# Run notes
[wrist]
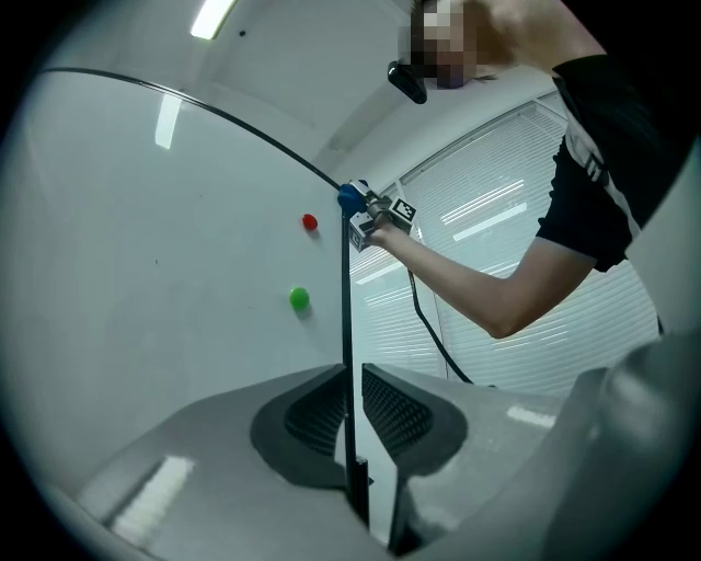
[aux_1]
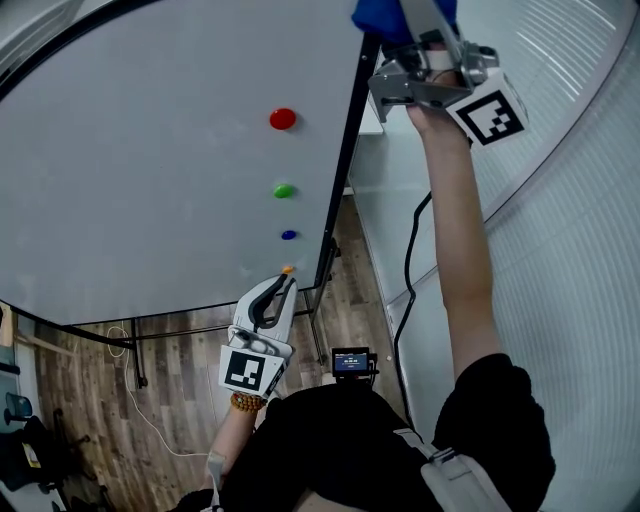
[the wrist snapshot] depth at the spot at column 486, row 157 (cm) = 58.8
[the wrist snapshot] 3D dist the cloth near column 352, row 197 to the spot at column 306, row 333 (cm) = 31.1
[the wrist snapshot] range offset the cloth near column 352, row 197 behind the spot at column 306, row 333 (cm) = 13.8
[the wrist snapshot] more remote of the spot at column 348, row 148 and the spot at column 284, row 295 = spot at column 348, row 148
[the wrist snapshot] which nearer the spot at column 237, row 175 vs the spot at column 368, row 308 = spot at column 237, row 175
